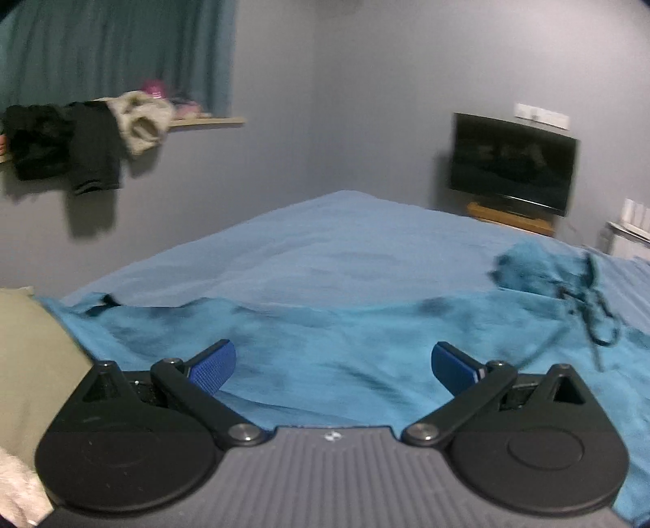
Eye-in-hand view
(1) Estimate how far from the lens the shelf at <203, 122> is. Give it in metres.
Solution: 1.545 m.
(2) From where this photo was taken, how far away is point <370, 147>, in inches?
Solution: Maybe 87.0 in.
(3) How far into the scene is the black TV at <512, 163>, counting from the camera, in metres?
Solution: It's 1.606 m away.
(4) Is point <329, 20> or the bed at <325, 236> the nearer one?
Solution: I'd say the bed at <325, 236>.
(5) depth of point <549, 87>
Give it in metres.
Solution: It's 1.329 m away.
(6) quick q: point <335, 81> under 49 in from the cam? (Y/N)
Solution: N
